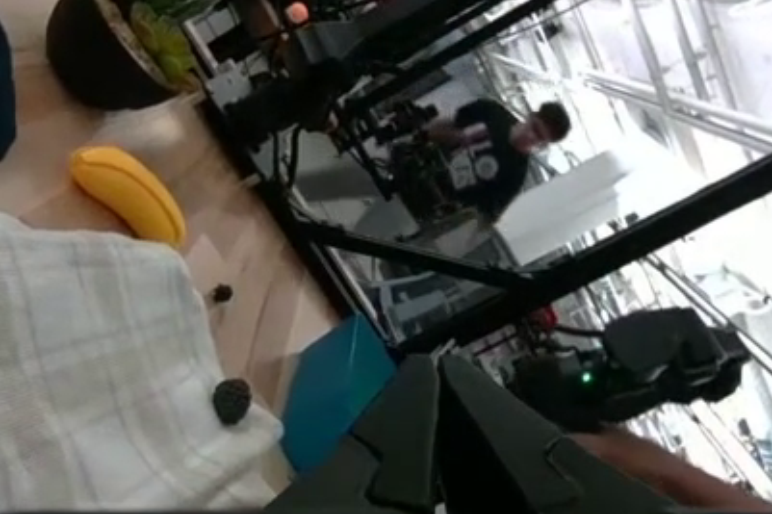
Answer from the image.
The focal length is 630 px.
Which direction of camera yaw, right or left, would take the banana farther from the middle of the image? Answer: right
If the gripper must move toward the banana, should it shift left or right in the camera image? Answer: left
